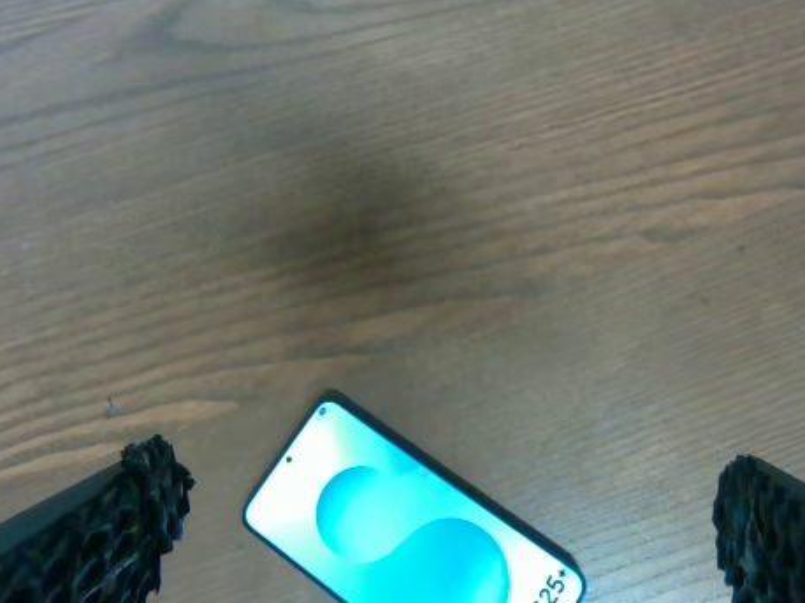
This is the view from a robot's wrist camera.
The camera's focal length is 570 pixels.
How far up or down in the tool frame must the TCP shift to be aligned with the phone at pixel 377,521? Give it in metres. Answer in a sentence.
The up/down offset of the phone at pixel 377,521 from the tool axis, in the gripper frame, is 0.151 metres down.
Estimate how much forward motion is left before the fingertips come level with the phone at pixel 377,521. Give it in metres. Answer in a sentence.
Along where the gripper points, the separation between its tips and the phone at pixel 377,521 is 0.127 metres.
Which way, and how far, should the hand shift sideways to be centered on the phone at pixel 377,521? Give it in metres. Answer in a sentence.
To be in line with the phone at pixel 377,521, the fingertips should slide 0.034 metres left.
